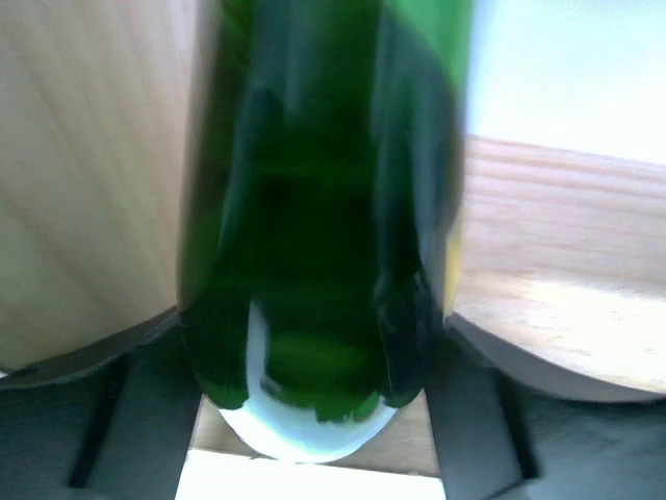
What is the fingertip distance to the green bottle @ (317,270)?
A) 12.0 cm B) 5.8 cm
B
